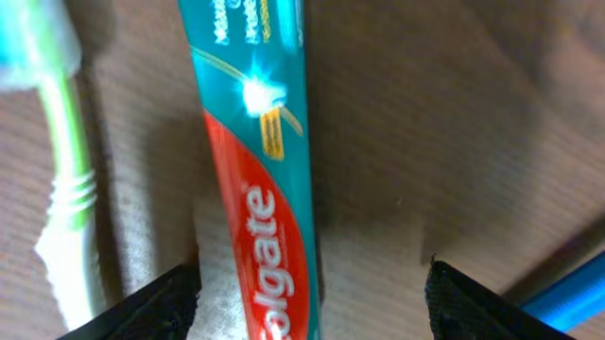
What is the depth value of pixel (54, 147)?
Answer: 3.3in.
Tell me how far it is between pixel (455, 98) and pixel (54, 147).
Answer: 4.5in.
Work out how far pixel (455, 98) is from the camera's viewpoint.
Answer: 3.6in.
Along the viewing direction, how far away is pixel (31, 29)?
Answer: 2.9in.
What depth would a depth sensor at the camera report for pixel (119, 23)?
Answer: 3.1in.
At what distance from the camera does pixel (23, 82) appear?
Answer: 3.1in.
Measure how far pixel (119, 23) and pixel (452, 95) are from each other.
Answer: 3.7in.
